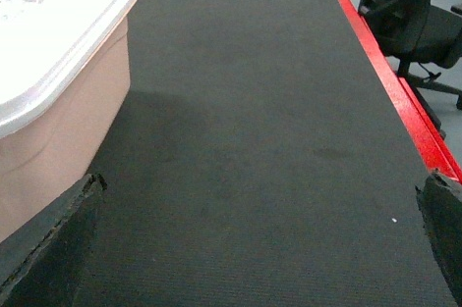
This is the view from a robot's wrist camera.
Q1. Is the box at [1, 136] to the gripper's left or to its right? Return JSON.
A1. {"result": "left"}

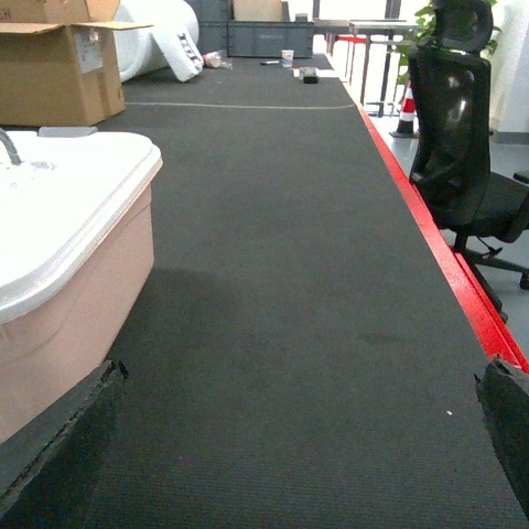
Q2. Is the box at [21, 330] to the gripper's left or to its right? Return JSON.
A2. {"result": "left"}

